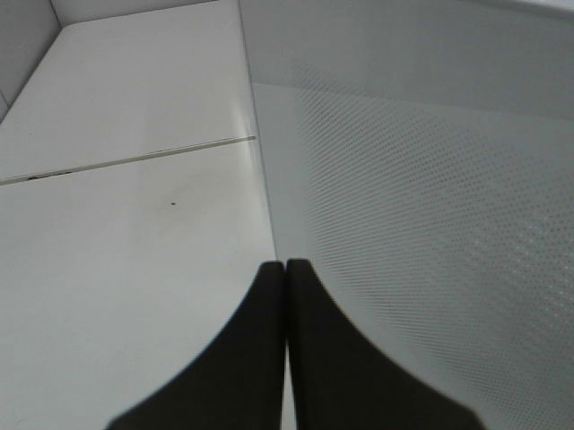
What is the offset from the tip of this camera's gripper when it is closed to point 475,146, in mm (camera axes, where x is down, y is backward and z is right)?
(-49, -41, 69)

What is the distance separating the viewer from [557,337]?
0.550ft

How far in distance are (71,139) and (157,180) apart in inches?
7.20

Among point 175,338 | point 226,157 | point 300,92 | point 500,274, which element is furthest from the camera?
point 226,157

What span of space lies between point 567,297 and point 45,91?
798 millimetres

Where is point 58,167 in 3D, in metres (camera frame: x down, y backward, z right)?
(-0.035, -0.557, -0.283)

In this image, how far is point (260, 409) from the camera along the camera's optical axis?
59 mm

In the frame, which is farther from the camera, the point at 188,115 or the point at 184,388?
the point at 188,115

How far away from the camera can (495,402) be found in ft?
0.705

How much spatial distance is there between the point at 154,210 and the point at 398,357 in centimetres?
29.8

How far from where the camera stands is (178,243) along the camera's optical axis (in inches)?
16.86

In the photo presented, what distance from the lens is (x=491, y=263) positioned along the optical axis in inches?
7.03

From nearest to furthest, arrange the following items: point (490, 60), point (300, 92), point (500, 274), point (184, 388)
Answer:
point (184, 388)
point (490, 60)
point (500, 274)
point (300, 92)

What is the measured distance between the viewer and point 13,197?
51.6cm

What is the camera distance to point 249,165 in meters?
0.520

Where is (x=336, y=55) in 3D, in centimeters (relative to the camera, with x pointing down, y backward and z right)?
(-6.3, -19.9, 2.3)

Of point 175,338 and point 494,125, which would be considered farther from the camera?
point 175,338

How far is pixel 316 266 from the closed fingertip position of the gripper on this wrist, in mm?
195

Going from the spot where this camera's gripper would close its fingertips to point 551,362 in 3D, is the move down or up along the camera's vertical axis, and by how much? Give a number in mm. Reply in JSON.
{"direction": "down", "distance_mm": 34}

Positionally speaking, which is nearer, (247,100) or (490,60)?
(490,60)

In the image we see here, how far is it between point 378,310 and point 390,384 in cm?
21.3

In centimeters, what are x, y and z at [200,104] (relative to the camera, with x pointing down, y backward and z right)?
(-13.5, -65.8, -12.6)

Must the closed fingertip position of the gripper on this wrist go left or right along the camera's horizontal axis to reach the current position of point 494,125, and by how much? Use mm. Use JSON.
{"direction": "right", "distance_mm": 71}

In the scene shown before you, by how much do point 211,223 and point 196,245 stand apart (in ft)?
0.106

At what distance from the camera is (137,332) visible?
0.351 meters

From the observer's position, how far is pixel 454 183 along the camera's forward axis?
0.177m

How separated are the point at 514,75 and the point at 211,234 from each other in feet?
1.103
